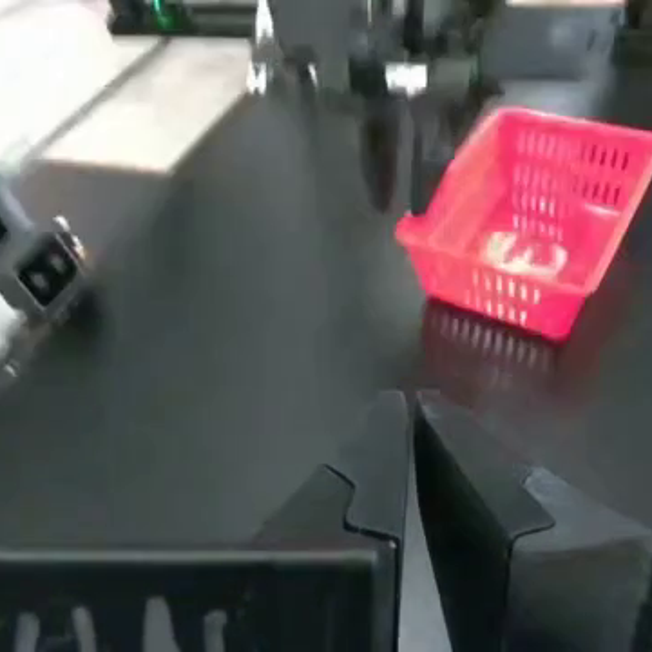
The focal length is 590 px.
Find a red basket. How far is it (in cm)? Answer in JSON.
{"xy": [509, 243], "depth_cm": 43.8}
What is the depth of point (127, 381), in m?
0.399
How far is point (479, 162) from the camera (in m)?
0.398
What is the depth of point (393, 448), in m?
0.081
